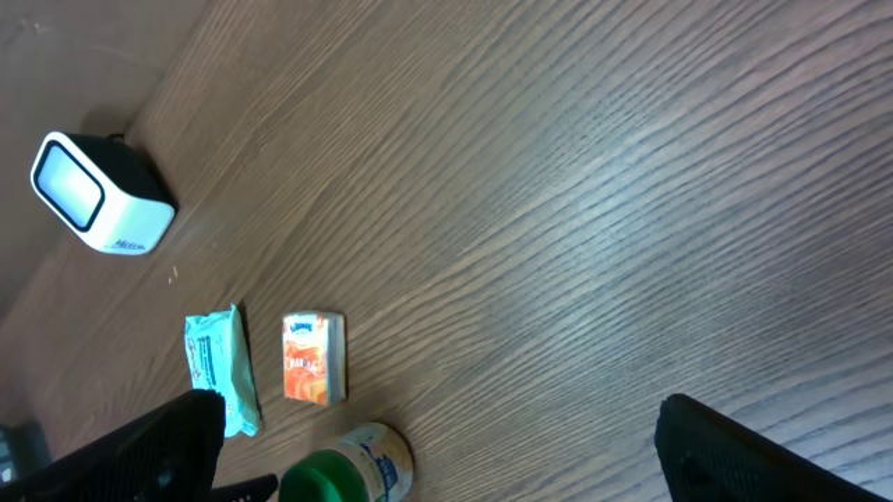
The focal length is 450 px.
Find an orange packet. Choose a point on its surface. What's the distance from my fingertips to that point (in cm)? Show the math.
Where the fingertips would meet: pixel (441, 415), depth ≈ 9.5 cm
Orange packet: pixel (314, 377), depth ≈ 38.2 cm
Forward = object depth - fingertip depth = 38.2 - 9.5 = 28.7 cm
Right of the fingertips ≈ -10.8 cm
Down from the fingertips ≈ 7.4 cm
Distance = √(forward² + right² + down²) = √(28.7² + (-10.8)² + 7.4²) = 31.5 cm
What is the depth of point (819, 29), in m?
0.235
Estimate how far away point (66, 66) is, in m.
0.460
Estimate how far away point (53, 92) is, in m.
0.479
